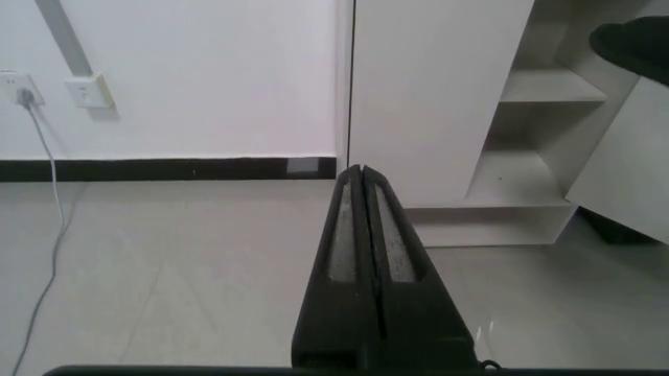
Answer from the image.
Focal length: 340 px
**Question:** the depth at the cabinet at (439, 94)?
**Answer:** Relative to the camera, the cabinet at (439, 94) sits at a depth of 493 mm.

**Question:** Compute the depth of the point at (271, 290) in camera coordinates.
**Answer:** Judging by eye, the point at (271, 290) is 648 mm from the camera.

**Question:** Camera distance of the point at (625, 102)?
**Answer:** In this image, the depth of the point at (625, 102) is roughly 514 mm.

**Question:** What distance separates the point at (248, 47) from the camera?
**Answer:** Measured from the camera, the point at (248, 47) is 671 mm away.

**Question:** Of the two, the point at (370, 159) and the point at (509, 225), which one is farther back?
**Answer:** Comparing the point at (370, 159) with the point at (509, 225), the object at greater depth is the point at (509, 225).

